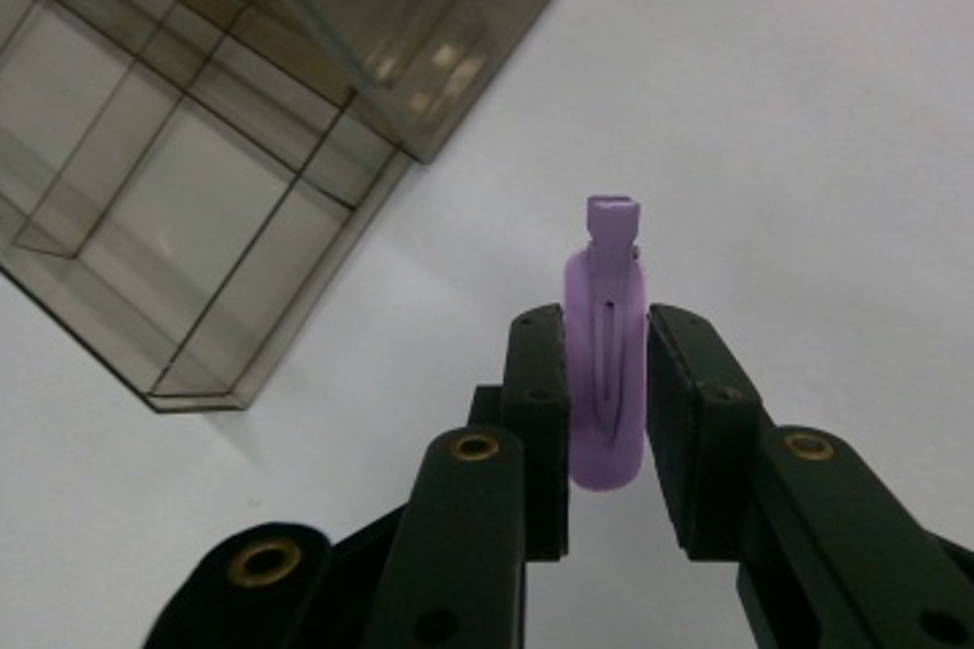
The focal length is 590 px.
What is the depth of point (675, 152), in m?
0.157
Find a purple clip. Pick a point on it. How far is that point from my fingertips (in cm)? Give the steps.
Where the fingertips would meet: at (605, 358), depth ~ 11.2 cm
Purple clip: at (607, 355), depth ~ 8.8 cm
Ahead = object depth - fingertip depth = 8.8 - 11.2 = -2.4 cm
Right of the fingertips ~ -0.2 cm
Down from the fingertips ~ -0.2 cm
Straight-line distance = sqrt(ahead**2 + right**2 + down**2) = sqrt((-2.4)**2 + (-0.2)**2 + (-0.2)**2) = 2.4 cm
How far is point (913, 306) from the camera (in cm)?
14.2
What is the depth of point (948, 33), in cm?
15.0
